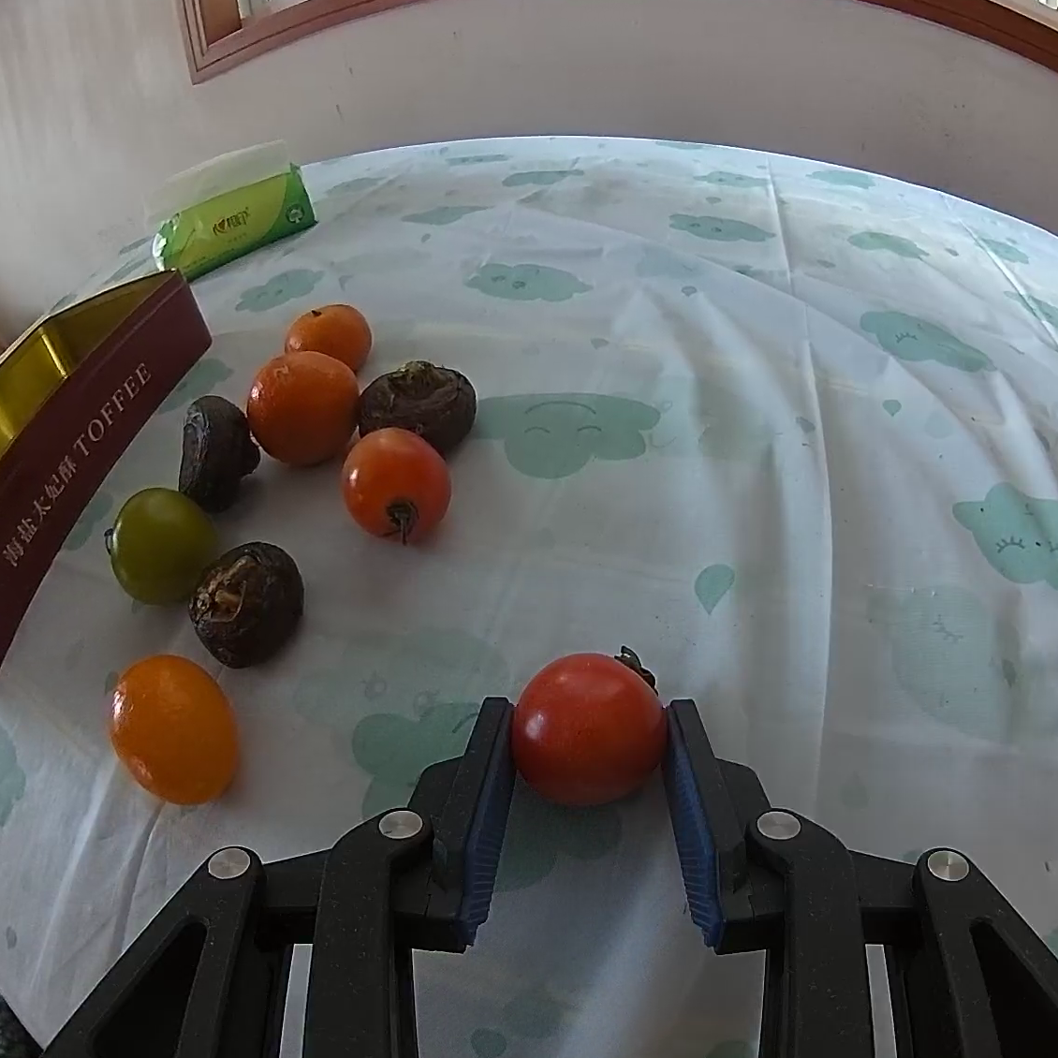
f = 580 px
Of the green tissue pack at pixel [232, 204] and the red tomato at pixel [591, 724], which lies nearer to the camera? Pretty sure it's the red tomato.
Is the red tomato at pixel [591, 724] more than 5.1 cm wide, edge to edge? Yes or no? no
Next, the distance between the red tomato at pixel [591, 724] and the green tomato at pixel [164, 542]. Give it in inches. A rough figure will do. I get 5 in.
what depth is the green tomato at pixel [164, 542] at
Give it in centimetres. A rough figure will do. 14 cm from the camera.
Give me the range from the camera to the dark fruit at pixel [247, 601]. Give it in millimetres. 132 mm.
